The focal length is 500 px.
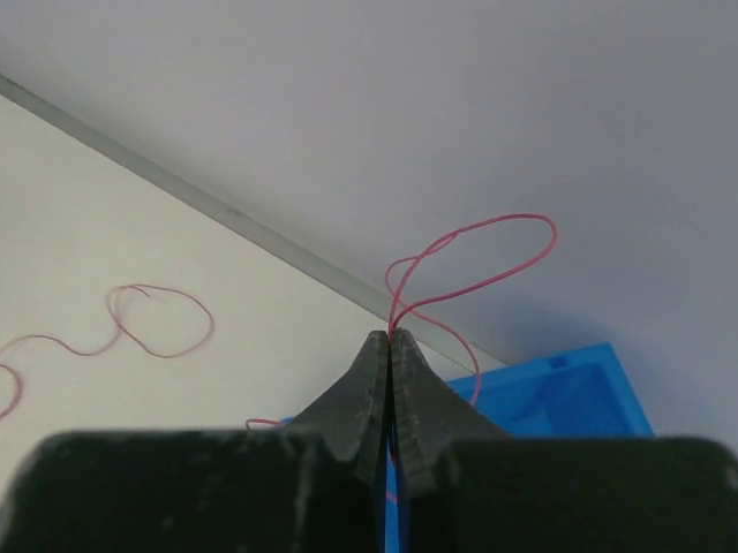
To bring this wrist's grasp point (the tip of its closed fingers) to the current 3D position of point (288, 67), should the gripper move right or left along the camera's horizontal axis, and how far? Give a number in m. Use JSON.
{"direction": "left", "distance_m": 0.052}

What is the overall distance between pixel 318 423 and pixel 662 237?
21.5cm

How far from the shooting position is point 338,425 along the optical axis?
79 millimetres

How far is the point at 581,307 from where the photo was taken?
0.305 m

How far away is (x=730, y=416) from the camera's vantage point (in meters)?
0.301

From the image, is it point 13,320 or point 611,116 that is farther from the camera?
point 13,320

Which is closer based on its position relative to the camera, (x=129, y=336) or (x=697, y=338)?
(x=697, y=338)

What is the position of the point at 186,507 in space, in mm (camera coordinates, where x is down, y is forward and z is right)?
(14, 30, -11)

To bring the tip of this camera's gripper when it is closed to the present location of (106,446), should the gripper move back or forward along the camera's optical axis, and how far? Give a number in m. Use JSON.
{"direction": "back", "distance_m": 0.117}

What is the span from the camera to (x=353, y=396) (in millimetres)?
93

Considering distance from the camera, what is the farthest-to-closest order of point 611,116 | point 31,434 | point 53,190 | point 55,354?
point 53,190
point 55,354
point 31,434
point 611,116

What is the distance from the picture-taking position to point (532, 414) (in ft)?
1.225

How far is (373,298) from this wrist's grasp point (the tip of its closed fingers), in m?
0.299

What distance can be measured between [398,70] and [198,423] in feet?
0.979

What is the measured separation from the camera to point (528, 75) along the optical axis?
8.10 inches

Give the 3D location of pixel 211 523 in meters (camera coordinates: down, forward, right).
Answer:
(0.014, 0.029, -0.009)

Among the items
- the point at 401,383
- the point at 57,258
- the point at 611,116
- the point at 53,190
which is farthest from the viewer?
the point at 53,190

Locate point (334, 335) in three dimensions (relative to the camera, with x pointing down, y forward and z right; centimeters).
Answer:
(5.0, 42.8, -3.0)

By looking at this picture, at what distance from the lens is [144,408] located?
39.4 centimetres

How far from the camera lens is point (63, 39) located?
0.430 metres

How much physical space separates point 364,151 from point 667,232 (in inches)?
6.94

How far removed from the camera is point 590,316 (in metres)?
0.305

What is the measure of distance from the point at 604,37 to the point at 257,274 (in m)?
0.349

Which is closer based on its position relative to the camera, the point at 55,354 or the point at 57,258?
the point at 55,354

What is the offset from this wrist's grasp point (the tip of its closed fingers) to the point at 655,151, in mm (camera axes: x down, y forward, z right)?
(-69, 49, 114)

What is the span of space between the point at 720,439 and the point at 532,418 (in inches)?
4.98

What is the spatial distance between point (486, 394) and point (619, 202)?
136 millimetres
